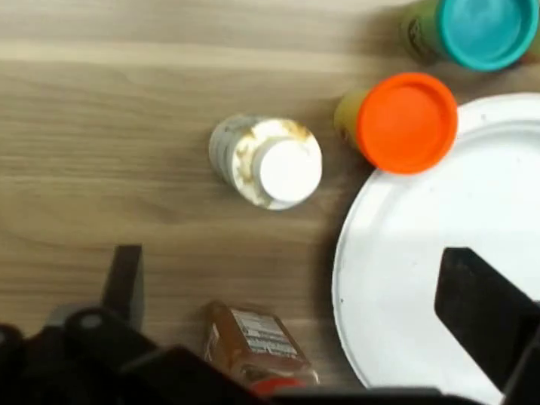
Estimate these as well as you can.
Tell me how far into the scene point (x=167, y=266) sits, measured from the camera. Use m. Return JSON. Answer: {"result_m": 0.322}
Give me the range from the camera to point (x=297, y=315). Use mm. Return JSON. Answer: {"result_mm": 349}
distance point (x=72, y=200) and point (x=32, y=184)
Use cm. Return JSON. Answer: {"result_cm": 2.4}
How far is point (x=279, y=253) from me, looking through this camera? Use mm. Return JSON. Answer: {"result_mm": 338}
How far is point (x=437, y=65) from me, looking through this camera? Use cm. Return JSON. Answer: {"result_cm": 34.1}
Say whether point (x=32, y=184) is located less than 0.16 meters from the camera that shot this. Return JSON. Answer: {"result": false}
